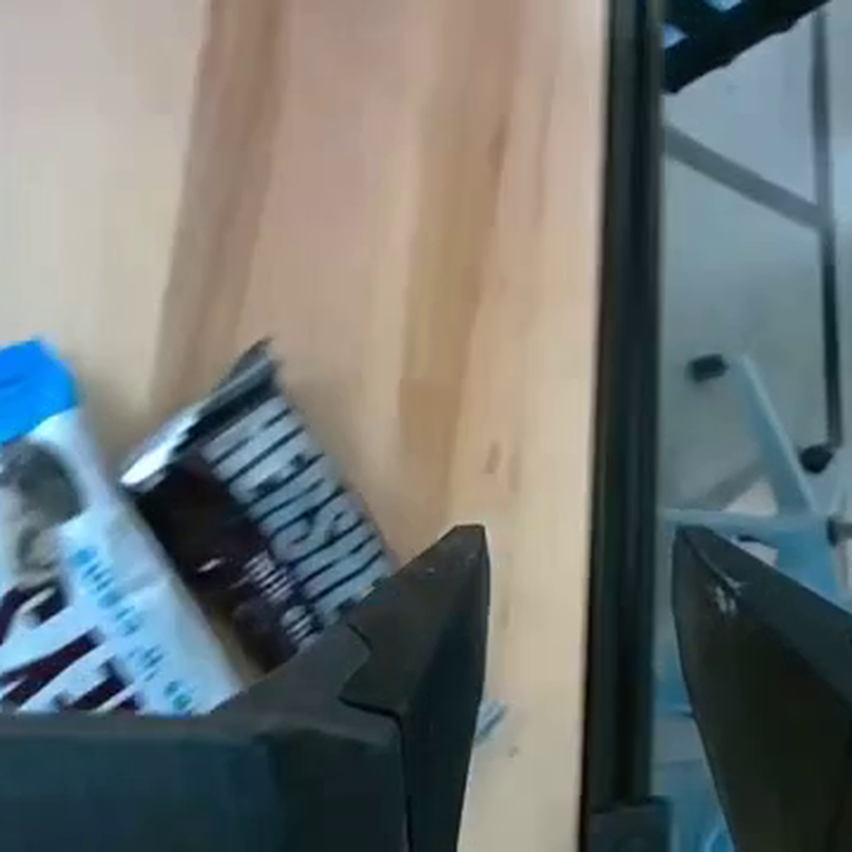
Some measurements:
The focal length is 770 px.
Which direction in the image, down or up, should the dark brown candy at (266, 533) be moved toward the black frame rail at (630, 356)?

up

Should the dark brown candy at (266, 533) be moved right or left so that it lands in the horizontal middle of the photo?

right

left or right: which way does the black frame rail at (630, 356) go to reach the dark brown candy at (266, 533)?

left

Is the dark brown candy at (266, 533) a place that the black frame rail at (630, 356) reaches by moving closer to the camera or farther from the camera?

closer

